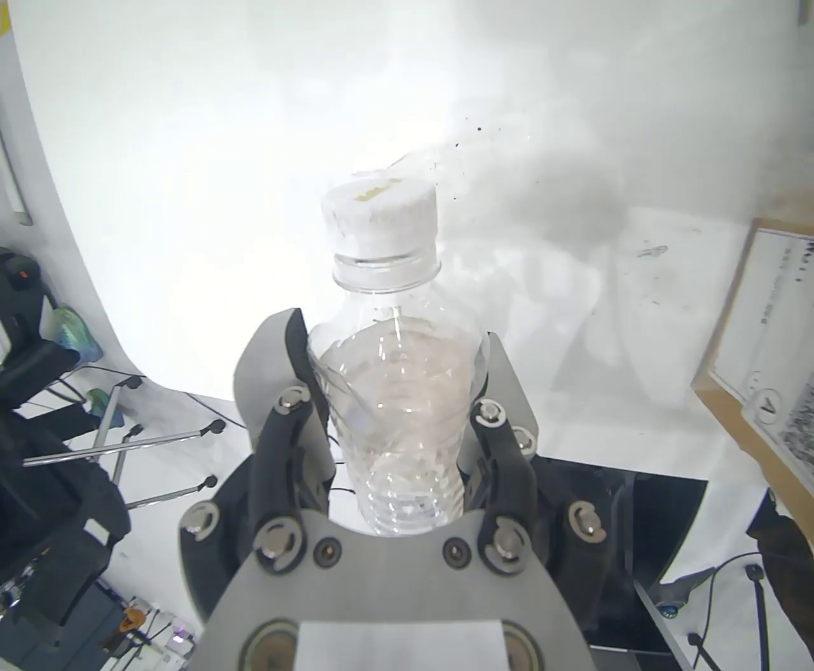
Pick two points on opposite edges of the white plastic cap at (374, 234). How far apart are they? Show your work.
Physical span ≈ 3.4 cm
Endpoints: (327, 238), (437, 231)
Span in pixels = √((437 − 327)² + (238 − 231)²) = 110 px
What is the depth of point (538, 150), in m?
0.139
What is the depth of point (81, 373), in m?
1.571
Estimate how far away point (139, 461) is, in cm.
177.3
